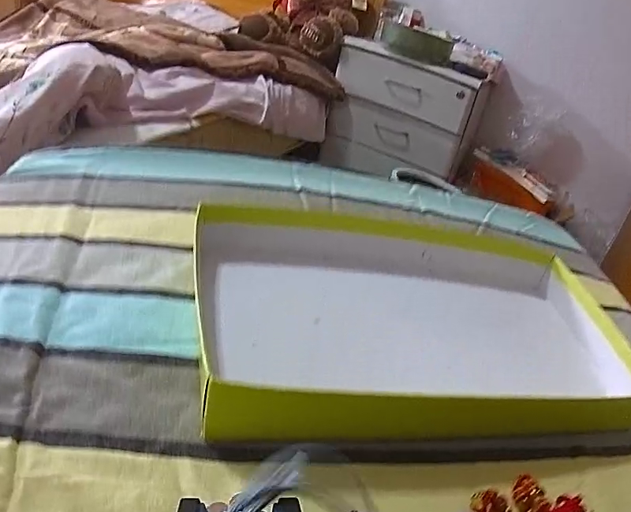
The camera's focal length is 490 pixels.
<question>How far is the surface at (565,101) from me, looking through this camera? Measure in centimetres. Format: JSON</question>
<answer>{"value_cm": 148.4}</answer>
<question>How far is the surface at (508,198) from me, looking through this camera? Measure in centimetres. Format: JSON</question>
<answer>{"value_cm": 148.9}</answer>
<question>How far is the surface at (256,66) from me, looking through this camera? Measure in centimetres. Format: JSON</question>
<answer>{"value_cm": 116.8}</answer>
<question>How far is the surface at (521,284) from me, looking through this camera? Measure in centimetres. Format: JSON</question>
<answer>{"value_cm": 36.8}</answer>
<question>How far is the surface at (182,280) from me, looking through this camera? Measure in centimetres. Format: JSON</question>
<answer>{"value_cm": 26.8}</answer>
